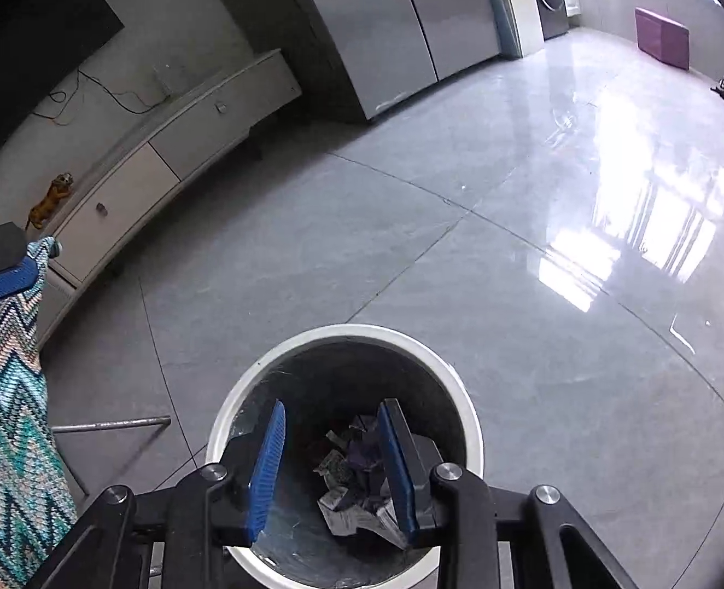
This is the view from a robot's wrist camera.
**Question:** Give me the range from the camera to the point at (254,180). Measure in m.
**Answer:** Roughly 1.108m.

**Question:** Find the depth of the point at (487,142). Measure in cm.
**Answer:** Roughly 86.3cm.

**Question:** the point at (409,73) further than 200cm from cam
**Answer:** No.

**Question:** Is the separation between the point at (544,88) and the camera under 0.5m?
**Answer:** No.

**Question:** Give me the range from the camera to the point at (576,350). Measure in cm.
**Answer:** Roughly 48.2cm.

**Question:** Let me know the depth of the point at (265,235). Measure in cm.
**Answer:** Roughly 89.7cm.

